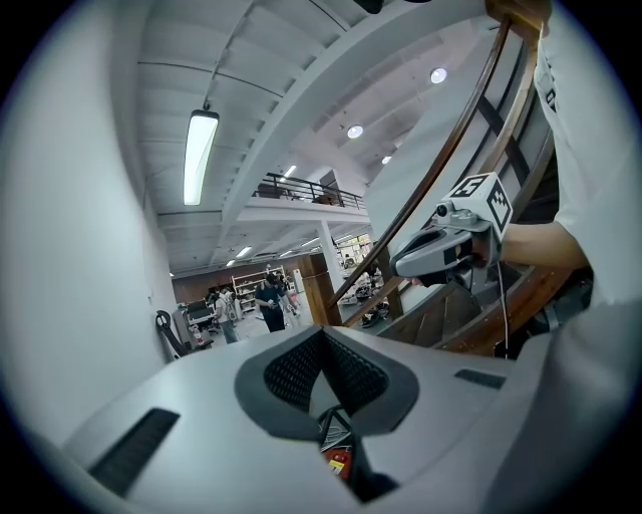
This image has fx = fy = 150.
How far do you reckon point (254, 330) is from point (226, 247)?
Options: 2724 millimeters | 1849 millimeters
2724 millimeters
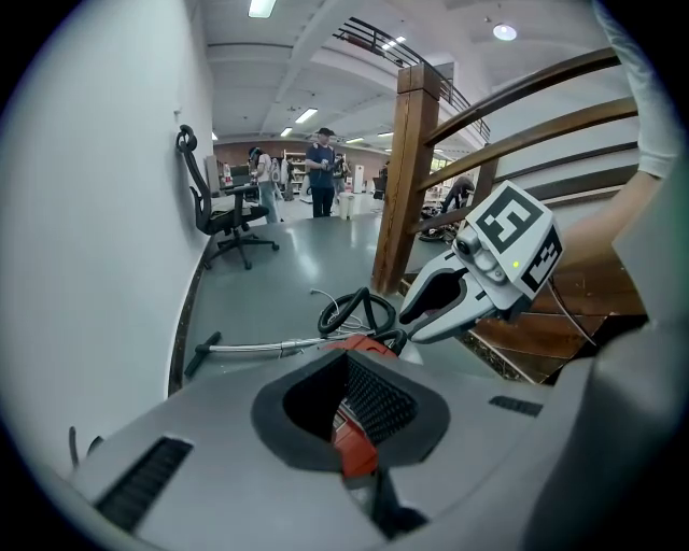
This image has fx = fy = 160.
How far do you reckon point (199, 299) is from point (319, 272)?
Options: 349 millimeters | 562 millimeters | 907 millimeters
907 millimeters
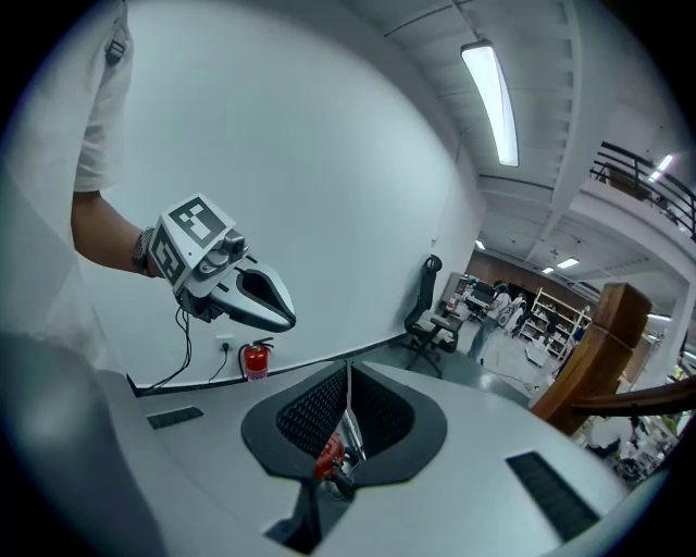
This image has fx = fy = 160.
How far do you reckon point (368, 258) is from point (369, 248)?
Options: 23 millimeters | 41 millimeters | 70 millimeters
70 millimeters
